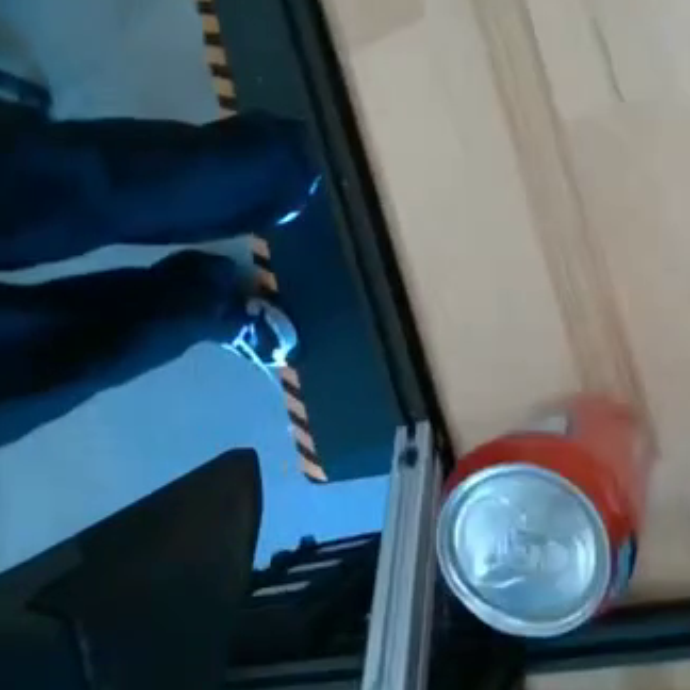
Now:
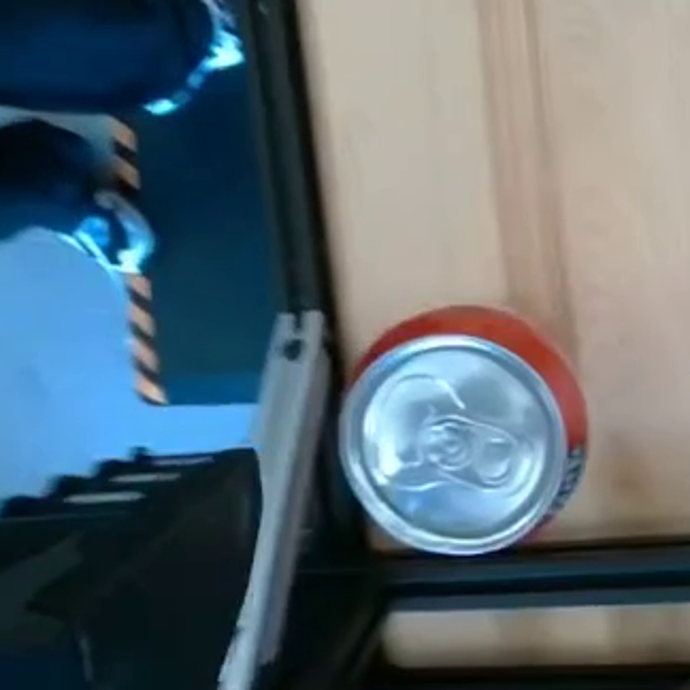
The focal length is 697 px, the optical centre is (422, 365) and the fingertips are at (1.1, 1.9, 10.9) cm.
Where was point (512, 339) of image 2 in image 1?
[560, 459]
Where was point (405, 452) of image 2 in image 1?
[488, 558]
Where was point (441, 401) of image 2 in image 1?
[509, 517]
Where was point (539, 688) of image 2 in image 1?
out of view
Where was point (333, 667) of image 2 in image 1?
out of view
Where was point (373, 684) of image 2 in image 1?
out of view
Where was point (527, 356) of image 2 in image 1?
[570, 474]
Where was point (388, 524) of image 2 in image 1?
[484, 616]
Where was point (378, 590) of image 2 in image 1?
[508, 659]
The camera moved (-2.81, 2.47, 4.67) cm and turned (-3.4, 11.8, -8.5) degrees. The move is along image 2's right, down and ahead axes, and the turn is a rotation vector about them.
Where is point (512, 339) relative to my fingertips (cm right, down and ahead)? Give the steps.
In image 1: (560, 459)
Lens distortion: small
Without the rotation = (560, 459) rotated by (3.4, -11.8, 8.5) degrees = (403, 424)
Parallax in x = 403 - 512 = -109 px
Pixels from centre = 403 - 422 = -19 px
Depth = (focal length * move right - pixels from centre * move ahead) / parallax = (697 * (-2.81) - (-19) * 4.67) / (-109) = (-1958.57 - (-88.73)) / (-109) = -1869.84 / (-109) = 17.2 cm
Right of the camera = (x - centre x) * depth / focal length = (512 - 422) * 17.2 / 697 = 2.2 cm
Down from the camera = (y - centre y) * depth / focal length = (339 - 365) * 17.2 / 697 = -0.6 cm
From the fingertips = (right, down, depth) - fingertips = (2.2, -0.6, 17.2) - (1.1, 1.9, 10.9) = (1.1, -2.5, 6.3) cm
Between the fingers? no
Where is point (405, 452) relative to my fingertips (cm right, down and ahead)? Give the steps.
In image 1: (488, 558)
Lens distortion: small
Without the rotation = (488, 558) rotated by (3.4, -11.8, 8.5) degrees = (318, 512)
Parallax in x = 318 - 405 = -87 px
Pixels from centre = 318 - 422 = -104 px
Depth = (focal length * move right - pixels from centre * move ahead) / parallax = (697 * (-2.81) - (-104) * 4.67) / (-87) = (-1958.57 - (-485.68)) / (-87) = -1472.89 / (-87) = 16.9 cm
Right of the camera = (x - centre x) * depth / focal length = (405 - 422) * 16.9 / 697 = -0.4 cm
Down from the camera = (y - centre y) * depth / focal length = (452 - 365) * 16.9 / 697 = 2.1 cm
From the fingertips = (right, down, depth) - fingertips = (-0.4, 2.1, 16.9) - (1.1, 1.9, 10.9) = (-1.5, 0.2, 6.0) cm
Between the fingers? no
